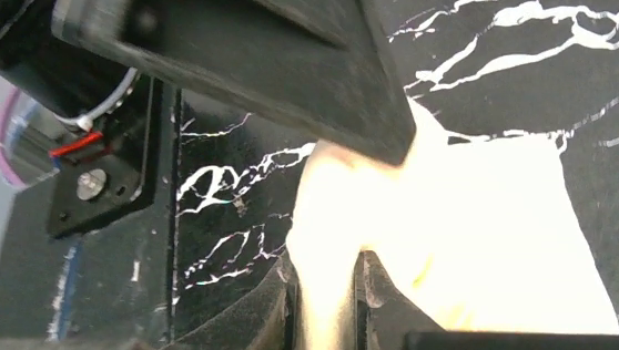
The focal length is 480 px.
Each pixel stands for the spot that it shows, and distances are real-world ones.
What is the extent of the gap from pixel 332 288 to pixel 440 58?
0.138m

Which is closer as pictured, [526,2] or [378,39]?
[378,39]

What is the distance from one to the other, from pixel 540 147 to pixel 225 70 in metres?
0.112

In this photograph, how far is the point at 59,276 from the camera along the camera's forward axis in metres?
0.266

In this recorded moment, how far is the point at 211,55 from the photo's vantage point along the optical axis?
112mm

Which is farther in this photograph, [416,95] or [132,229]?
[132,229]

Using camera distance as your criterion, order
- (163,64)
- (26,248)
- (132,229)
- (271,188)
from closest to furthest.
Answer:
(163,64)
(271,188)
(132,229)
(26,248)

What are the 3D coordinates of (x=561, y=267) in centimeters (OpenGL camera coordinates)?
(7.6, -2.8, -13.7)

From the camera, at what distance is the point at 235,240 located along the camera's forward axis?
0.719 ft

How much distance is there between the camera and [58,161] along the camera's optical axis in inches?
12.57

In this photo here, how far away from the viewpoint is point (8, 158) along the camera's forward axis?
363mm

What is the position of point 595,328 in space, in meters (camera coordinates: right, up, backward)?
(0.082, -0.044, -0.128)

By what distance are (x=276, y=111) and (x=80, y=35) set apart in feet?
0.138

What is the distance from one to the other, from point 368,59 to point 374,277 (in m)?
0.054

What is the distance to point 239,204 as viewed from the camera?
23.0 centimetres

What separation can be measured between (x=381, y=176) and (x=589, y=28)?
0.122 meters

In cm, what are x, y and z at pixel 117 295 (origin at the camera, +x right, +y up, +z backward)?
(-9.3, -5.9, -24.1)

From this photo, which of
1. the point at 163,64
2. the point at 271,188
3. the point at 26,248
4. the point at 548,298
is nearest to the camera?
the point at 163,64

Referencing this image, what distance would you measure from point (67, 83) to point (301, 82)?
0.217 m

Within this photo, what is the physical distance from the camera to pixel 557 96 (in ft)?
0.591

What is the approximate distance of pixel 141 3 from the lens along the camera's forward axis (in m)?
0.104

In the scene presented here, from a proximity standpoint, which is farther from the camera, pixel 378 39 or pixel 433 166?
pixel 433 166

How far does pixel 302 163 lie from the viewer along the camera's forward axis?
0.738 feet
